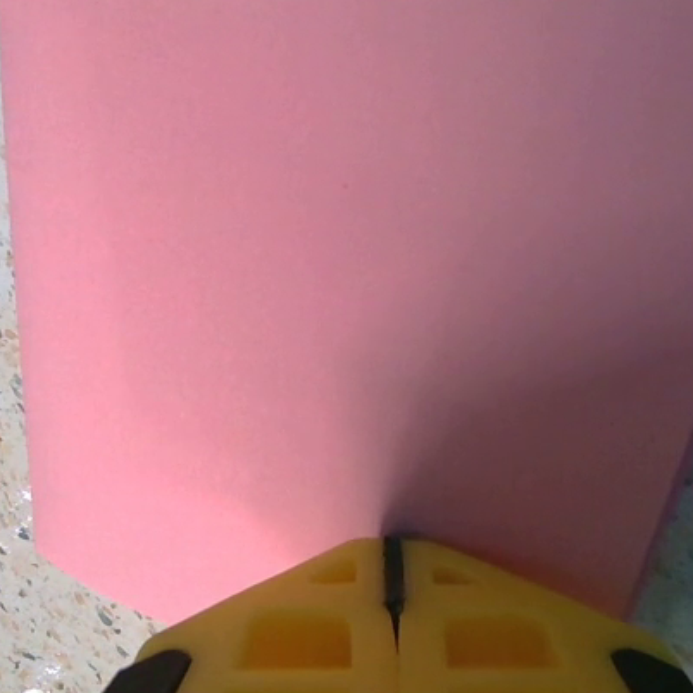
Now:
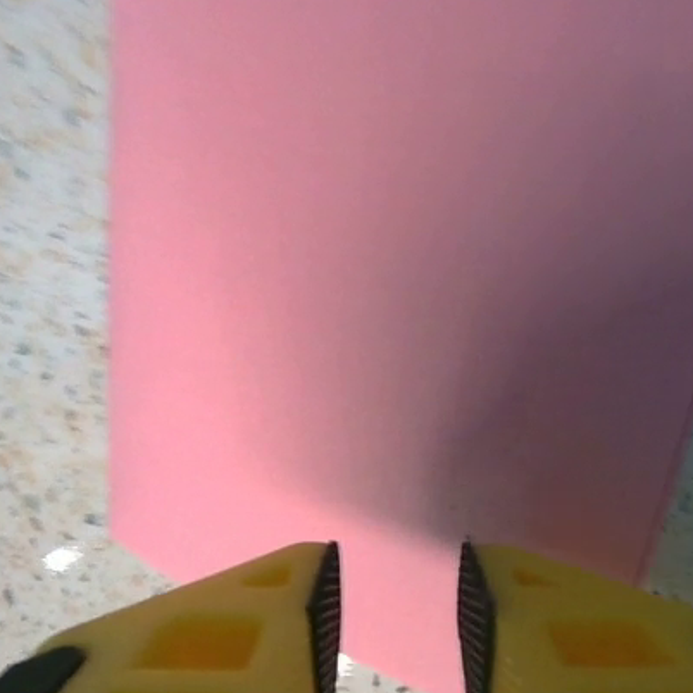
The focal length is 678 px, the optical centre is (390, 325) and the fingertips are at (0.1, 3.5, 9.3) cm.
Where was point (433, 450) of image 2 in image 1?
[394, 475]
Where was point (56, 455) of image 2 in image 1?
out of view
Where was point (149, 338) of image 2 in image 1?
[73, 341]
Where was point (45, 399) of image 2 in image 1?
out of view
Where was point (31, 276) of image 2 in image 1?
out of view
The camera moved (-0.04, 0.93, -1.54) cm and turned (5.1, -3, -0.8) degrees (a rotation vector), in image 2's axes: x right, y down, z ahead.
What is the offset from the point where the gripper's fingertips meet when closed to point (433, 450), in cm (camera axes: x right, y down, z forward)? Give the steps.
Match in image 1: (394, 475)
Lens distortion: small
With the camera's turn undone = (394, 475) rotated by (-5.1, 3, 0.8) degrees = (428, 540)
Shift in y = 540 - 450 = 90 px
Pixels from centre = 540 - 325 = 215 px
Depth = (focal length × move down - pixels from centre × move ahead) / shift = (678 × 0.93 - 215 × (-1.54)) / 90 = (630.54 - (-331.1)) / 90 = 961.64 / 90 = 10.7 cm
Right of the camera = (x - centre x) × depth / focal length = (433 - 390) × 10.7 / 678 = 0.7 cm
Down from the camera = (y - centre y) × depth / focal length = (450 - 325) × 10.7 / 678 = 2.0 cm
From the fingertips = (right, down, depth) - fingertips = (0.7, 2.0, 10.7) - (0.1, 3.5, 9.3) = (0.6, -1.5, 1.4) cm
Between the fingers? no
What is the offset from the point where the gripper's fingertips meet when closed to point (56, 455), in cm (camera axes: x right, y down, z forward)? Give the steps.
Match in image 1: out of view, so can't triangulate
Estimated depth ≈ 14.8 cm
Right of the camera = (x - centre x) × depth / focal length = (56 - 390) × 14.8 / 678 = -7.3 cm
Down from the camera = (y - centre y) × depth / focal length = (455 - 325) × 14.8 / 678 = 2.8 cm
From the fingertips = (right, down, depth) - fingertips = (-7.3, 2.8, 14.8) - (0.1, 3.5, 9.3) = (-7.4, -0.7, 5.5) cm
Between the fingers? no
